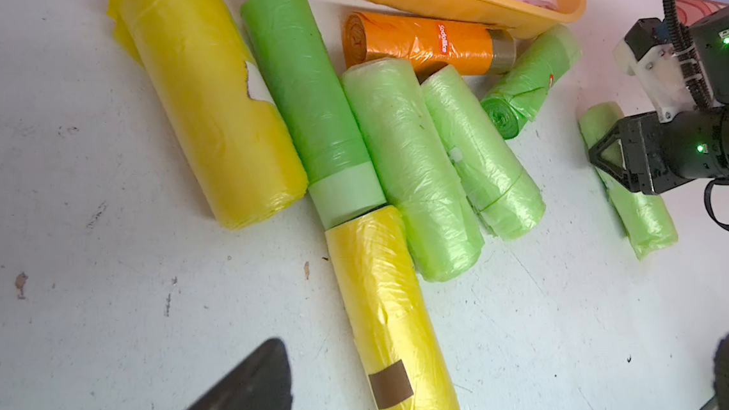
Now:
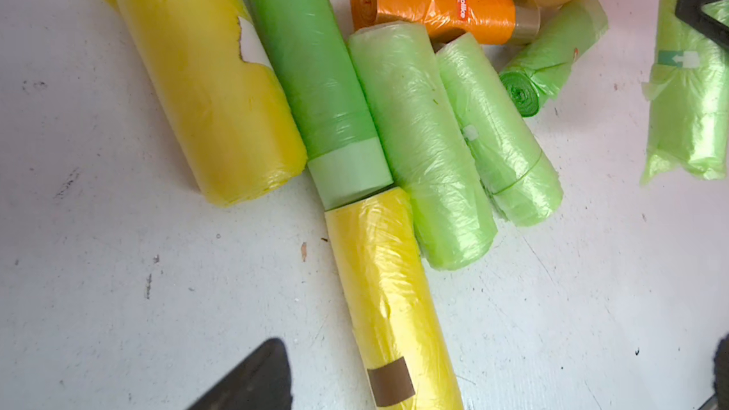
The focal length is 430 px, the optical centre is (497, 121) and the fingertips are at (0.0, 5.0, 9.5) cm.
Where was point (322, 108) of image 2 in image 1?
[320, 137]
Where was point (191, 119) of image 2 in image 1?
[206, 152]
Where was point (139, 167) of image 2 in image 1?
[159, 198]
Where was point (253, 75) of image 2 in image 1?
[259, 110]
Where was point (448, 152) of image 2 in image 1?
[435, 172]
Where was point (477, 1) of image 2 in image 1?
[457, 37]
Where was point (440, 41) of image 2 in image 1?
[424, 73]
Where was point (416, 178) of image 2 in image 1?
[407, 197]
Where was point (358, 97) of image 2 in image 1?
[352, 126]
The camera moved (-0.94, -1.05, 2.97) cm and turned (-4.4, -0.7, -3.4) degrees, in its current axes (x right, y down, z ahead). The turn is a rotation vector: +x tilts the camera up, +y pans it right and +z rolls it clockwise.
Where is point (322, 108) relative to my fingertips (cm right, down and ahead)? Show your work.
In image 1: (320, 137)
Lens distortion: small, but non-square pixels can throw off triangulation
Estimated depth ~ 23.6 cm
Right of the camera = (x - centre x) * depth / focal length = (322 - 497) * 23.6 / 430 = -9.6 cm
Down from the camera = (y - centre y) * depth / focal length = (108 - 121) * 23.6 / 430 = -0.7 cm
Offset = (right, down, depth) - fingertips = (-9.6, -0.7, 23.6) - (0.0, 5.0, 9.5) = (-9.6, -5.7, 14.1) cm
Between the fingers? no
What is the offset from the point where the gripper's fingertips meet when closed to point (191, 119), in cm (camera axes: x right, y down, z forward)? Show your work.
In image 1: (206, 152)
Lens distortion: small
Without the rotation = (206, 152) rotated by (4.4, 0.7, 3.4) degrees = (214, 102)
Disparity in x = 214 - 191 = 23 px
Pixels from centre = 214 - 497 = -283 px
Depth = (focal length * move right - pixels from centre * move ahead) / disparity = (430 * (-0.94) - (-283) * 2.97) / 23 = (-404.2 - (-840.51)) / 23 = 436.31 / 23 = 19.0 cm
Right of the camera = (x - centre x) * depth / focal length = (191 - 497) * 19.0 / 430 = -13.5 cm
Down from the camera = (y - centre y) * depth / focal length = (119 - 121) * 19.0 / 430 = -0.1 cm
Offset = (right, down, depth) - fingertips = (-13.5, -0.1, 19.0) - (0.0, 5.0, 9.5) = (-13.5, -5.1, 9.5) cm
Between the fingers? no
